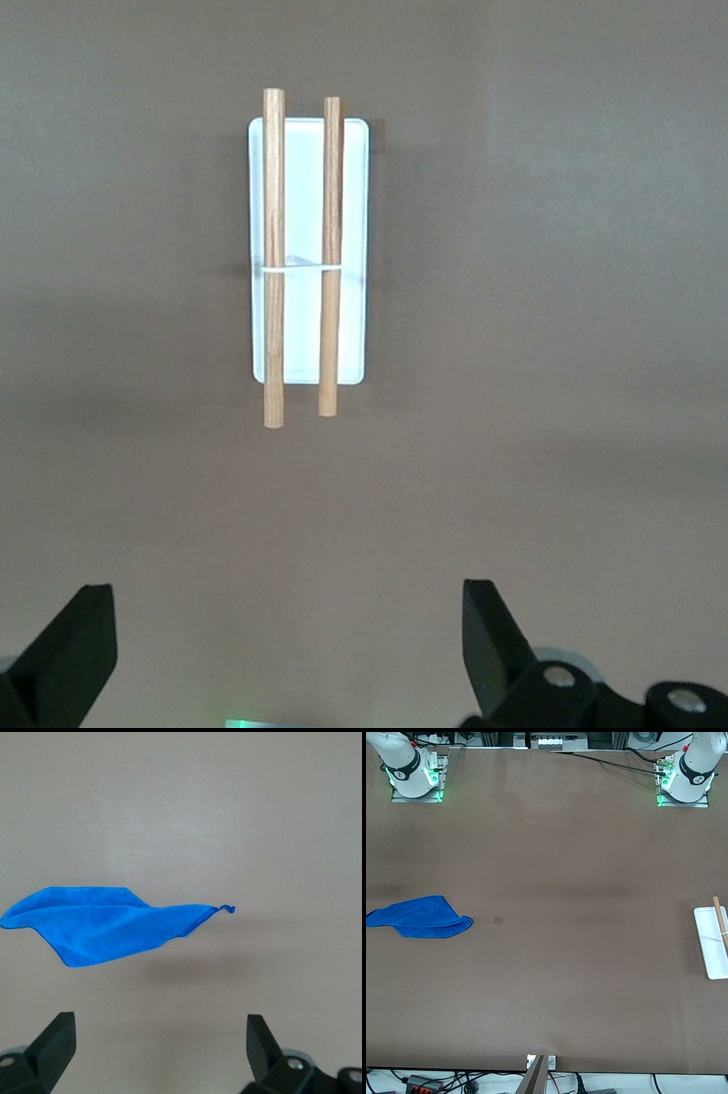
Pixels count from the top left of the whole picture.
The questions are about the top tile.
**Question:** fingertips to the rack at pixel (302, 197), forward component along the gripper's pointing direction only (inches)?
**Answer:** 14.7

